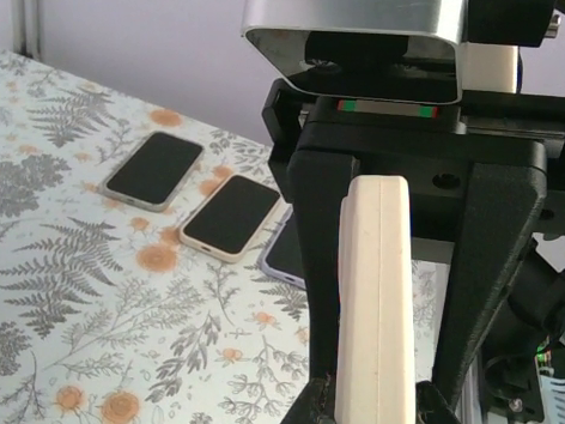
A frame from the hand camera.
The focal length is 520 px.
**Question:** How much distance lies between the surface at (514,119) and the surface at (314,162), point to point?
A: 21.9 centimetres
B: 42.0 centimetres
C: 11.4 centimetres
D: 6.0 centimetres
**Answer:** D

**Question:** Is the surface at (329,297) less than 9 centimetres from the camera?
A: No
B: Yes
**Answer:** A

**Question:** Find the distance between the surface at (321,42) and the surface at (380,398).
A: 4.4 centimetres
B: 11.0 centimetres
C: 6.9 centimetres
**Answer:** C

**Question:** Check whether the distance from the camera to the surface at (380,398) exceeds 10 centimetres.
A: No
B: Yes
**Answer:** A

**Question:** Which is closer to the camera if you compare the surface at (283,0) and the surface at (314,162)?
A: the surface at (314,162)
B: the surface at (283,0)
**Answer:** B

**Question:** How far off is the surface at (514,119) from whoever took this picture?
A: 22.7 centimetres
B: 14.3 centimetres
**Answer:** B

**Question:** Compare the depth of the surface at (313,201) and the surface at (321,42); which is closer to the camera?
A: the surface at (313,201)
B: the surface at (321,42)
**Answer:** B

